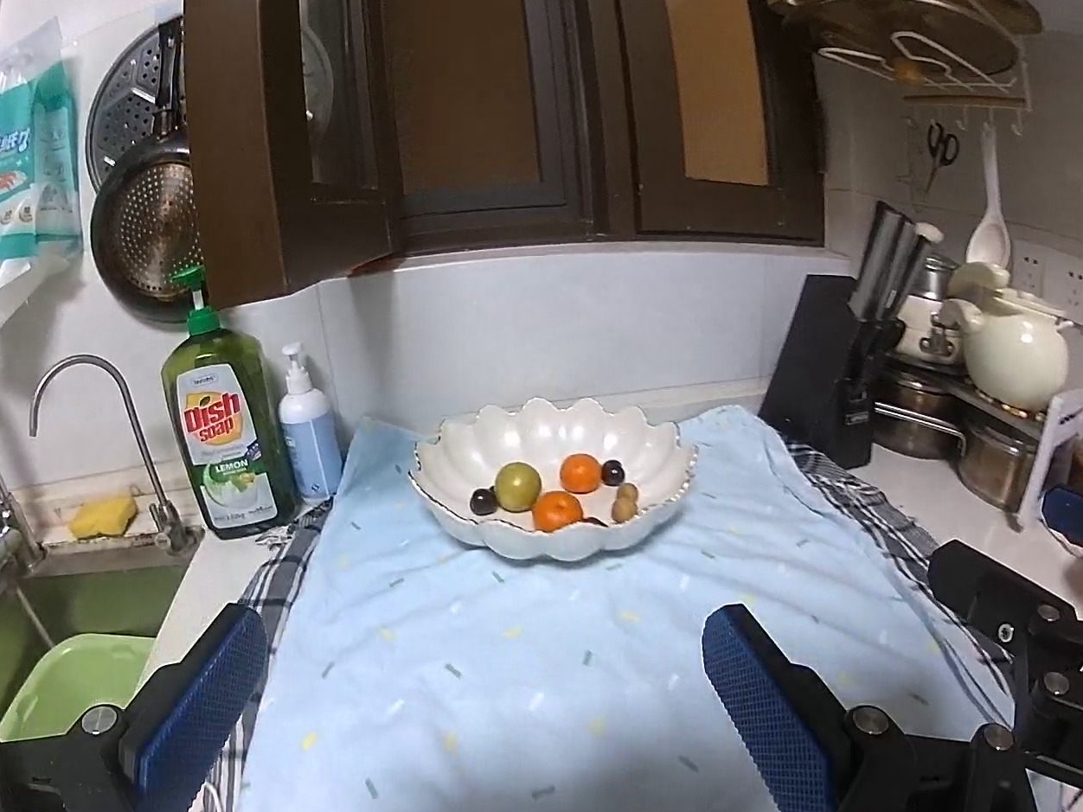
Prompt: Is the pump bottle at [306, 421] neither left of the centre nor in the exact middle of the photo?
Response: No

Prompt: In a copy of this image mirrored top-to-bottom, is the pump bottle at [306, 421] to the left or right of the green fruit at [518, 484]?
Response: Left

